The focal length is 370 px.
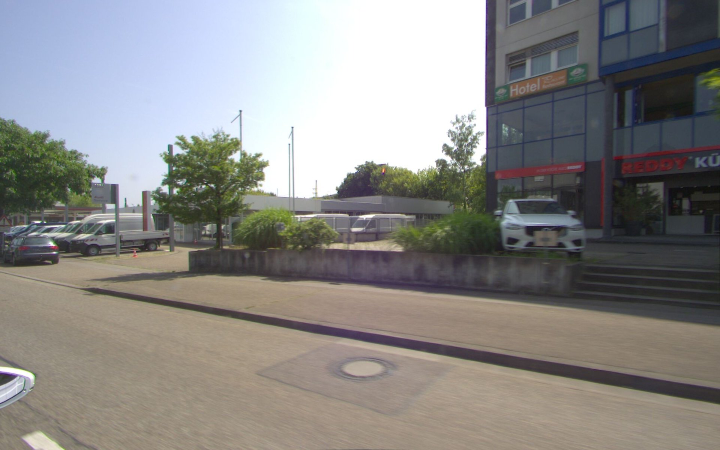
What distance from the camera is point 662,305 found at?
671 cm

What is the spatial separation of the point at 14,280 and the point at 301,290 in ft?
35.0

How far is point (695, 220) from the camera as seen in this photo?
61.9ft

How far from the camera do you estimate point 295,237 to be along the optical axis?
1219cm

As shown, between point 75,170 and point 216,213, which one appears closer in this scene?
point 216,213

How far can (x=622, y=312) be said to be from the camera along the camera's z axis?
6295 millimetres

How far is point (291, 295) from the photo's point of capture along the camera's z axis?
821 centimetres

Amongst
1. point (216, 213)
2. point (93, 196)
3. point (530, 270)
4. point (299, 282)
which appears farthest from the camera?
point (93, 196)

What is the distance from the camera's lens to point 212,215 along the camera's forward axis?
14.2 m

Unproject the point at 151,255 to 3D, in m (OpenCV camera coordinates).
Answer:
(-13.77, 1.48, 24.26)

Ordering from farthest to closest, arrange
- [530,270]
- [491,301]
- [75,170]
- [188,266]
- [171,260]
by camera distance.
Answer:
[75,170]
[171,260]
[188,266]
[530,270]
[491,301]

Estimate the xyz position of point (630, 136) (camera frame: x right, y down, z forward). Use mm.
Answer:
(12295, -4191, 16765)

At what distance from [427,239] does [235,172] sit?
889cm

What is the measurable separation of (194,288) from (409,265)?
18.3 ft

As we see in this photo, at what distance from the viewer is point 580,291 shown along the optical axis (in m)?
7.60

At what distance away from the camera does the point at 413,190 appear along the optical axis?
72348 mm

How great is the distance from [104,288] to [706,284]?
539 inches

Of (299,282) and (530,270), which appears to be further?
(299,282)

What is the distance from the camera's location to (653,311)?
632 cm

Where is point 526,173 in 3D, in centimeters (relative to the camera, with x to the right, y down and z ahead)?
(897, -305, 1989)

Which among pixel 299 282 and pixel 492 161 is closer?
pixel 299 282

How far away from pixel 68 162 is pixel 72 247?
5.34m

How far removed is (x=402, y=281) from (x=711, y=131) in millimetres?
14939
